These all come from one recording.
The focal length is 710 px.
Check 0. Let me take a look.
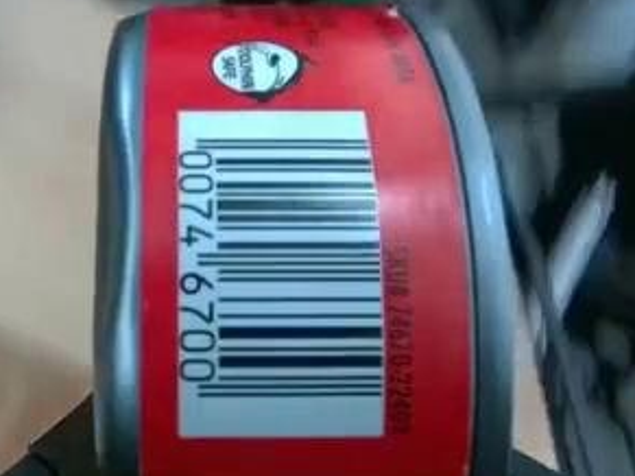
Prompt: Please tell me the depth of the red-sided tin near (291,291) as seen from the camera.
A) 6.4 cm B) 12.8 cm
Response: A)

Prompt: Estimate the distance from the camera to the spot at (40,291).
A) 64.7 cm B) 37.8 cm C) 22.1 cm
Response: B)

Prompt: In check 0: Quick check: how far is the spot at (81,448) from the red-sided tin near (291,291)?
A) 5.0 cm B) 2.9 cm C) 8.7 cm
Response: B)

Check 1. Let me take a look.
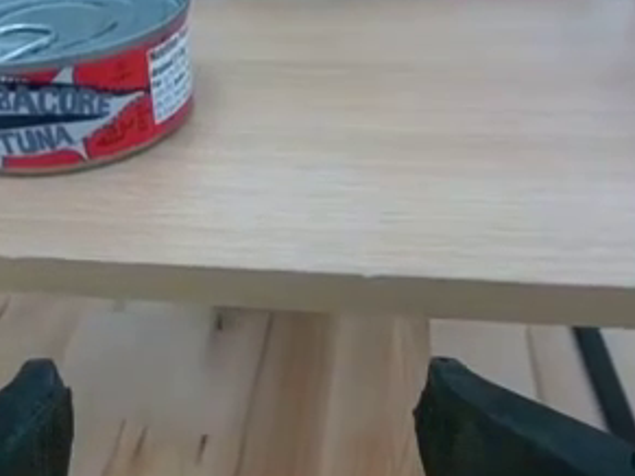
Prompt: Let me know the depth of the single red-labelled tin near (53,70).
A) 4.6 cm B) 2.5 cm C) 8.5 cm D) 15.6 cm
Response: D)

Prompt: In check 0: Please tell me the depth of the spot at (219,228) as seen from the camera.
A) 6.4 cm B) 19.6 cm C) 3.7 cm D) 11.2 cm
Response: A)

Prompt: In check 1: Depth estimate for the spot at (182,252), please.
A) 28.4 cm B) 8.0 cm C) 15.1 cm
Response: C)

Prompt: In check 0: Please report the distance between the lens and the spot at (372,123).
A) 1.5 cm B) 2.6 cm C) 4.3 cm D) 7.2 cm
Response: D)

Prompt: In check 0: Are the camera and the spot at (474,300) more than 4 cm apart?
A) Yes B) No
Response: A)

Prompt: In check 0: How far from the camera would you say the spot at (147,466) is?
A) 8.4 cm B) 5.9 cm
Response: B)

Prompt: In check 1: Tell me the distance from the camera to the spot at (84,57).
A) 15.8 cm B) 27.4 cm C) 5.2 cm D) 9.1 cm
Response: A)

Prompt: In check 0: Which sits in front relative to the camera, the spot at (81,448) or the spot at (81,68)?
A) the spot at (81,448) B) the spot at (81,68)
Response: A)

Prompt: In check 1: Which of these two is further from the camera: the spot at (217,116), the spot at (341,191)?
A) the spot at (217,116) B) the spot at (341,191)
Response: A)

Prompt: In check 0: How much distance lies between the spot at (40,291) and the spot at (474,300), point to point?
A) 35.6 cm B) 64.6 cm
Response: A)

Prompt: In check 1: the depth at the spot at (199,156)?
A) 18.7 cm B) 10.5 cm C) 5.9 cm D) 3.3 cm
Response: A)

